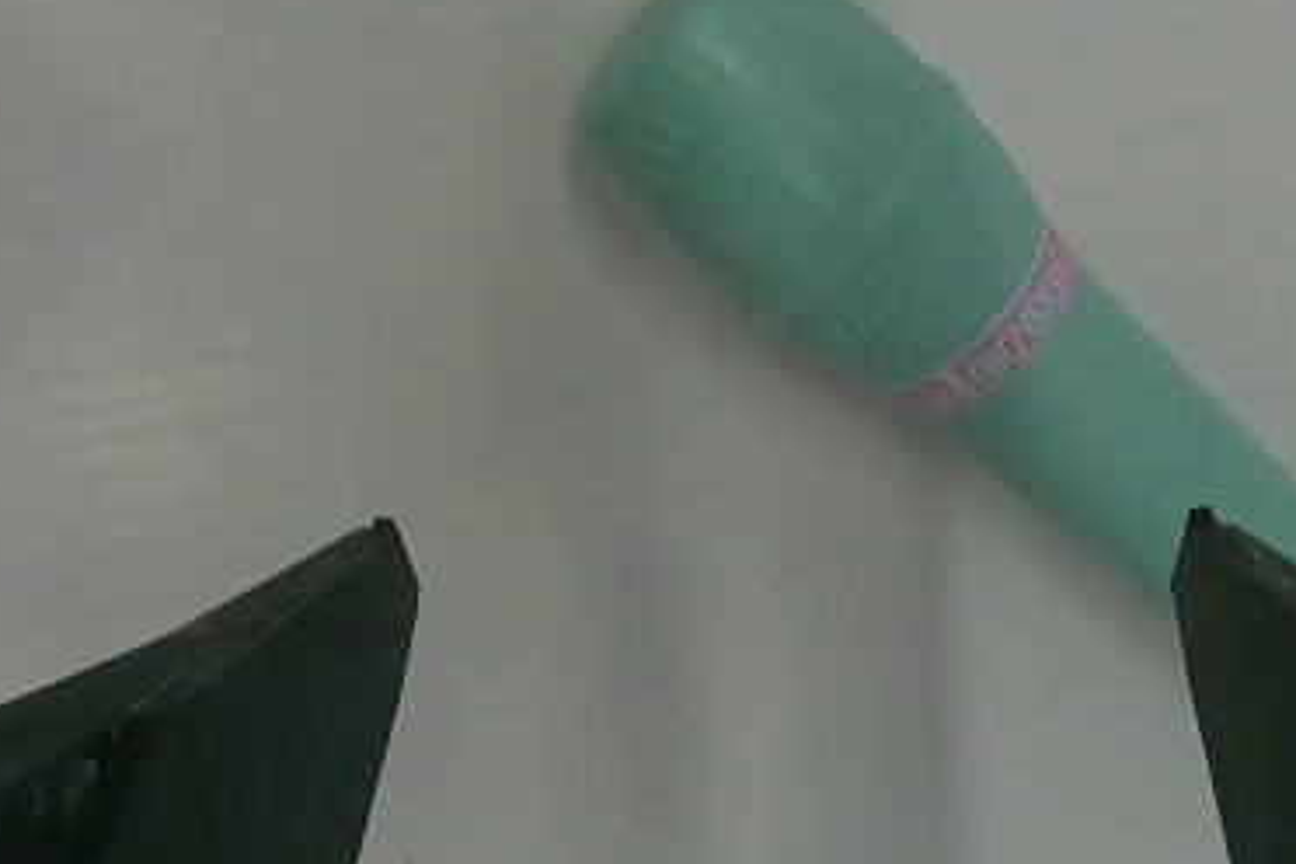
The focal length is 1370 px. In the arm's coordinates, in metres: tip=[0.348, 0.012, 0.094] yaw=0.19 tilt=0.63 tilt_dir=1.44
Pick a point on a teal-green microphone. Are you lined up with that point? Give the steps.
Teal-green microphone: at (778, 134)
Going straight down, the gripper lands at: (697, 361)
Offset right in the picture ≈ 0.007 m
Offset up in the picture ≈ 0.041 m
Picture right, in the arm's axes = (cos(yaw), sin(yaw)) = (cos(0.19), sin(0.19)) = (0.982, 0.189)
Picture up, in the arm's axes = (-sin(yaw), cos(yaw)) = (-0.189, 0.982)
Move = offset right × picture right + offset up × picture up = 0.007 × (0.982, 0.189) + 0.041 × (-0.189, 0.982) = (-0.001, 0.042) m
Target = tip + move = (0.348, 0.012) + (-0.001, 0.042) = (0.347, 0.054) m
Length of the move = √((-0.001)² + 0.042²) = 0.042 m
Lined up (within 0.02 m)? 0.042 ≥ 0.02, so no
